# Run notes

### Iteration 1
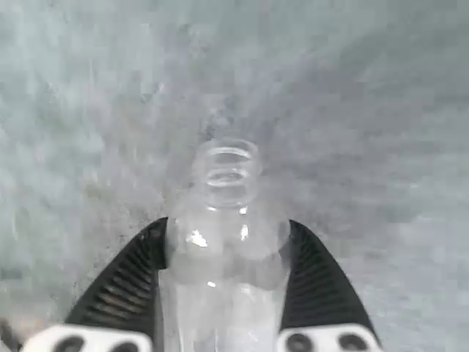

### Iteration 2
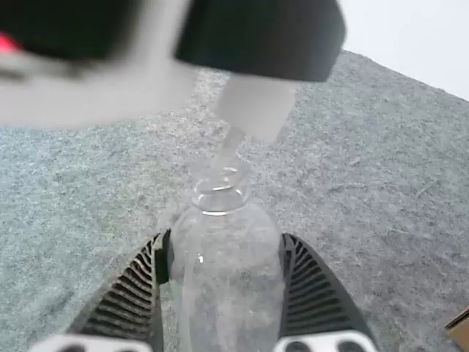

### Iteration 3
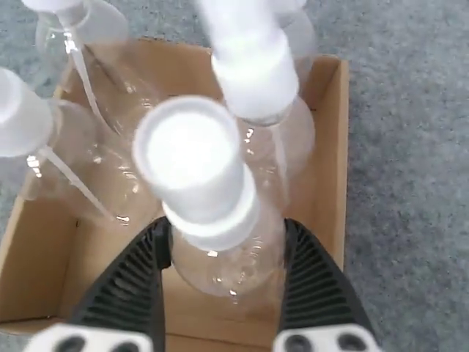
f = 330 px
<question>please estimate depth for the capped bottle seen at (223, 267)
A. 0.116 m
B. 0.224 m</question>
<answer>A. 0.116 m</answer>
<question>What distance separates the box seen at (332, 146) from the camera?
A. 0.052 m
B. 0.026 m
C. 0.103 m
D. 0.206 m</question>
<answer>D. 0.206 m</answer>
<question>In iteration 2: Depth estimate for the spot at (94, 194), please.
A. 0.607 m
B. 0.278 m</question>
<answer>B. 0.278 m</answer>
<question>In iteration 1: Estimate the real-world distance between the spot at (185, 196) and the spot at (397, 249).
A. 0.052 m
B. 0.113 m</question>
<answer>B. 0.113 m</answer>
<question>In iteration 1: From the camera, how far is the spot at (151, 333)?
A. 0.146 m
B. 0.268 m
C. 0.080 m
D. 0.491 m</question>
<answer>C. 0.080 m</answer>
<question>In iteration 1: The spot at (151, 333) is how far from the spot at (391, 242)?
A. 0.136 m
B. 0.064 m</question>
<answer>A. 0.136 m</answer>
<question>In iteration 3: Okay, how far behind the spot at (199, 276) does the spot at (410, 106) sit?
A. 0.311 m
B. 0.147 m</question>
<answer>B. 0.147 m</answer>
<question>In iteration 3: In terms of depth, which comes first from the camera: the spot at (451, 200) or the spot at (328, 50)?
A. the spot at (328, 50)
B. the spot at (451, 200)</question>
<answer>B. the spot at (451, 200)</answer>
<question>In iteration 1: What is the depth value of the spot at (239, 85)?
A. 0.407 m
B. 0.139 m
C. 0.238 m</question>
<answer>B. 0.139 m</answer>
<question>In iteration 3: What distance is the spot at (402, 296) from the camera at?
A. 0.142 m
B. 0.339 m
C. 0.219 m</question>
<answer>C. 0.219 m</answer>
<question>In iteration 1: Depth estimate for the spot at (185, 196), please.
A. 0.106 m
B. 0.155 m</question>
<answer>B. 0.155 m</answer>
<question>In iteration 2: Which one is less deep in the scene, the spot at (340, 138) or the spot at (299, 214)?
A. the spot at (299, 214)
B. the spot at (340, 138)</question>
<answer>A. the spot at (299, 214)</answer>
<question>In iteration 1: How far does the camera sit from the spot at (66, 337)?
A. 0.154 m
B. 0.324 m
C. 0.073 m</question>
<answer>C. 0.073 m</answer>
